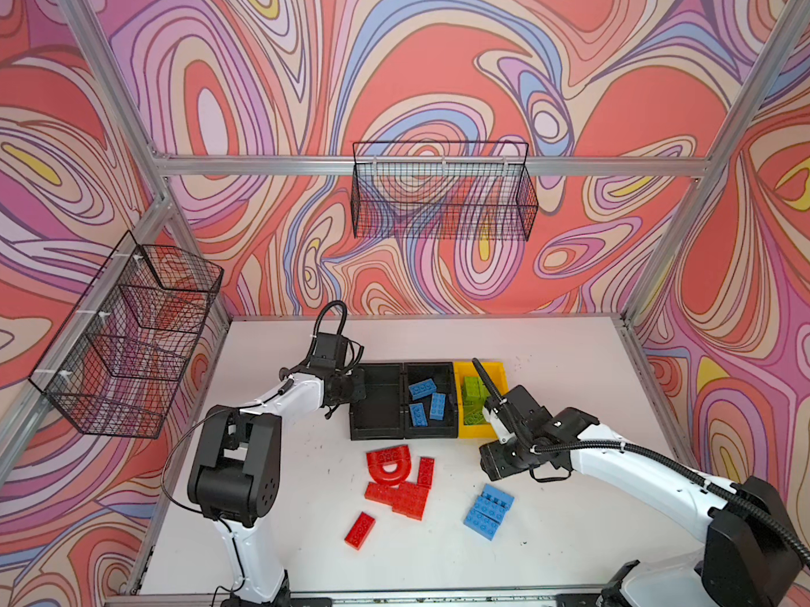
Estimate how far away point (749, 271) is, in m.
0.839
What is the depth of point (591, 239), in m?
1.102
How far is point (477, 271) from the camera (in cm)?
117.7
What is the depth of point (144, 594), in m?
0.783
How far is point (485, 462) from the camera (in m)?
0.777
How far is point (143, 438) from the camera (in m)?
0.700
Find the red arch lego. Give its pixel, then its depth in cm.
(400, 455), 94.4 cm
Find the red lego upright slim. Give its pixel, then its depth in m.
(426, 469), 0.922 m
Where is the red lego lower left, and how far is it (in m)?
(356, 537), 0.830 m
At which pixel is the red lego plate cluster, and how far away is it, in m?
(410, 499), 0.877 m
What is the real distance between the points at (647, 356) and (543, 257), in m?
0.423
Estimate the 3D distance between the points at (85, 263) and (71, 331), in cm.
13.4
